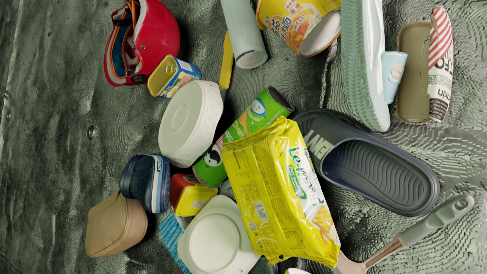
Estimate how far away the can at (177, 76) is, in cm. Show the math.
Edge pixels: (150, 93), (195, 65)
Real span parallel to the image plane ≈ 12.5 cm
Span in pixels = √((195 − 150)² + (93 − 65)²) = 53 px
Focal length ≈ 350 px
Depth = focal length × real span / span in pixels = 350 × 12.5 / 53 = 82.5 cm
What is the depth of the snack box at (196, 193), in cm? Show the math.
Edge pixels: (169, 192), (217, 192)
Real span parallel to the image plane ≈ 10.4 cm
Span in pixels = 217 − 169 = 48 px
Depth = focal length × real span / span in pixels = 350 × 10.4 / 48 = 75.8 cm
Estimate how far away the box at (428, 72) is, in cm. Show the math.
Edge pixels: (432, 9), (429, 121)
Real span parallel to the image plane ≈ 16.4 cm
Span in pixels = √((432 − 429)² + (121 − 9)²) = 112 px
Depth = focal length × real span / span in pixels = 350 × 16.4 / 112 = 51.2 cm
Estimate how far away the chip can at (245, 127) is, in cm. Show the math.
Edge pixels: (282, 96), (198, 180)
Real span parallel to the image plane ≈ 23.8 cm
Span in pixels = √((282 − 198)² + (180 − 96)²) = 119 px
Depth = focal length × real span / span in pixels = 350 × 23.8 / 119 = 70.0 cm
